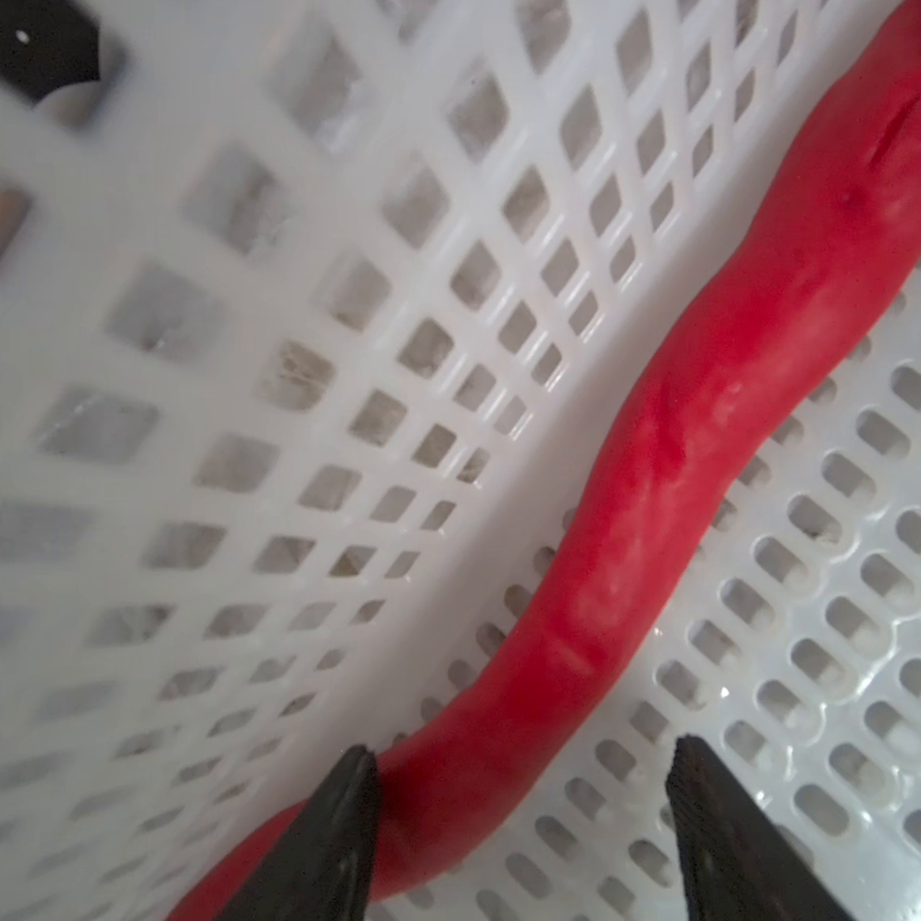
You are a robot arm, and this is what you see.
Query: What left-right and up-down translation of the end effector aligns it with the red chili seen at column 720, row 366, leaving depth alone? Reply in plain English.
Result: I'd say 31 millimeters right and 64 millimeters up.
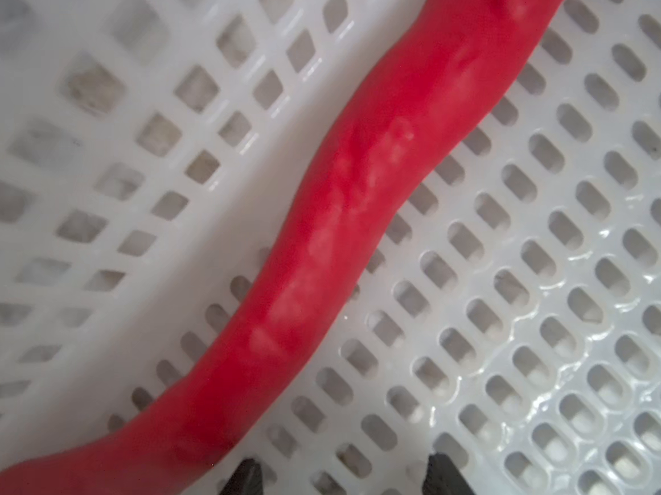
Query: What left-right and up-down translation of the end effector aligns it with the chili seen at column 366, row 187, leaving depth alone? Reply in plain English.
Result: I'd say 5 millimeters right and 66 millimeters up.
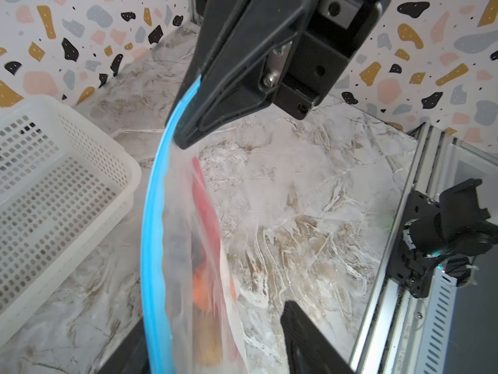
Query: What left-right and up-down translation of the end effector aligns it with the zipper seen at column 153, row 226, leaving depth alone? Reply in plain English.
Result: I'd say 26 millimeters left and 40 millimeters up.
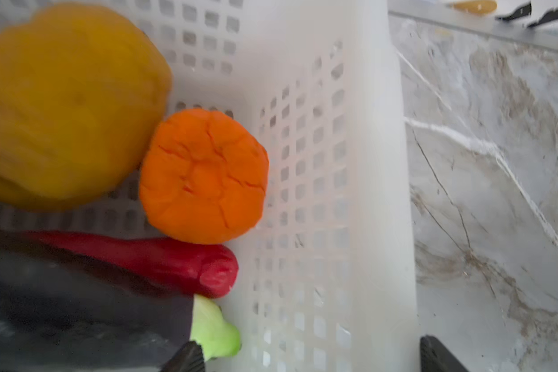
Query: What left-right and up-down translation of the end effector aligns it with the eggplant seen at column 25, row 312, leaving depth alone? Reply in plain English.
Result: I'd say 91 millimeters left and 11 millimeters up.
